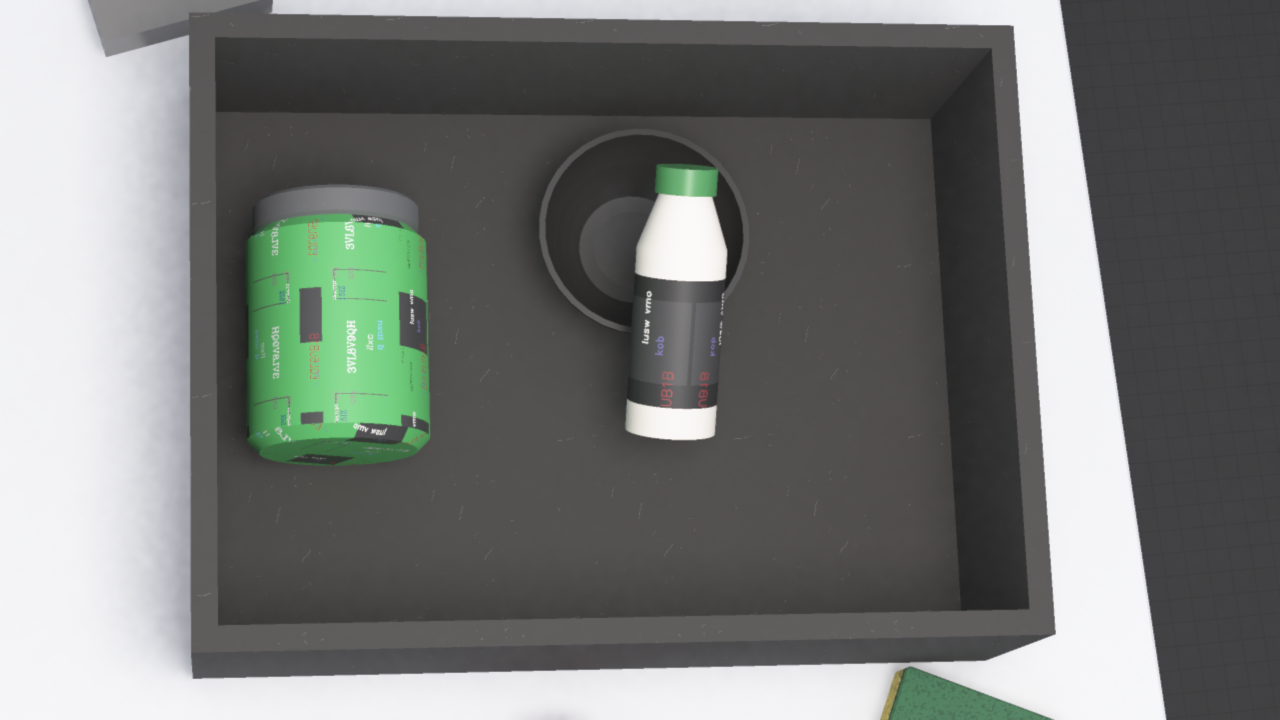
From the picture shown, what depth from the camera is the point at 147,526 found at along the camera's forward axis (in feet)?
4.369

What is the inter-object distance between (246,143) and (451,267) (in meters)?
0.122

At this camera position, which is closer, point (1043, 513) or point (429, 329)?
point (1043, 513)

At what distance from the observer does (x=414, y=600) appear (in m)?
1.341

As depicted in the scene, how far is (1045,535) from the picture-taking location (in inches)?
50.23

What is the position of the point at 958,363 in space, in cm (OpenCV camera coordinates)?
(16.3, 0.2, 138.6)

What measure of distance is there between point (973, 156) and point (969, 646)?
246 mm

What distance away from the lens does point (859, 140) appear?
4.687ft

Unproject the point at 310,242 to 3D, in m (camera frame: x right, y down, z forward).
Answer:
(-0.156, -0.056, 1.283)

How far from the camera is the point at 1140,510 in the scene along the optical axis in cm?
227.8

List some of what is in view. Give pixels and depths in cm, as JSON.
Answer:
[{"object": "bottle", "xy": [677, 309], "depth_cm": 130.1}]

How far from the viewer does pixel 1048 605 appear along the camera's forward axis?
4.163 ft

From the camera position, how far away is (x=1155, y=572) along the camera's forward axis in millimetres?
2269

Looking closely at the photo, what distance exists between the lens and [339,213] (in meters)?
1.291

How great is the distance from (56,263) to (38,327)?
0.034 meters

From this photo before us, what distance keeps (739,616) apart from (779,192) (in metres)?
0.269

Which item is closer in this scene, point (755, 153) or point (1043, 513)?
point (1043, 513)

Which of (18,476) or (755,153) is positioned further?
(755,153)
